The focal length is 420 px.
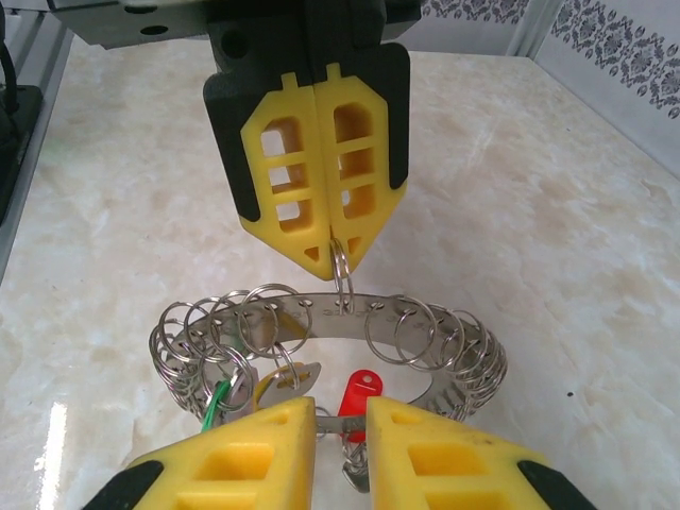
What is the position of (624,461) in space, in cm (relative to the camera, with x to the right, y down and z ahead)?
(17.9, 12.8, 26.1)

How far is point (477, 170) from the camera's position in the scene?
1.503 feet

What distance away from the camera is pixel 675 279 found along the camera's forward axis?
0.389 meters

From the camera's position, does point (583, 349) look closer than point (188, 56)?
Yes

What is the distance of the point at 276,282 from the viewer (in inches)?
12.23

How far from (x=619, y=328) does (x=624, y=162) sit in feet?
0.976

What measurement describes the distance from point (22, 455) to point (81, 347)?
6.2cm

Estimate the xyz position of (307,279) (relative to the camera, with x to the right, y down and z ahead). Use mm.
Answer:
(-25, 15, 317)

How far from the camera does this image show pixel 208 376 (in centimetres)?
14.4

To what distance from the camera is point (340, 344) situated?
0.933ft

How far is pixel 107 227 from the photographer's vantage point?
0.318m

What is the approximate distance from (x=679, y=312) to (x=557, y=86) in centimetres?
44.8

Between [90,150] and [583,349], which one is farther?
[90,150]

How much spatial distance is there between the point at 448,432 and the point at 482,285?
0.288 meters

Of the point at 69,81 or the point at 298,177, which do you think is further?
the point at 69,81

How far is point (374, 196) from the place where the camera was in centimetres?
12.3

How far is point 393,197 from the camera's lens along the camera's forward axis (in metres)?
0.125

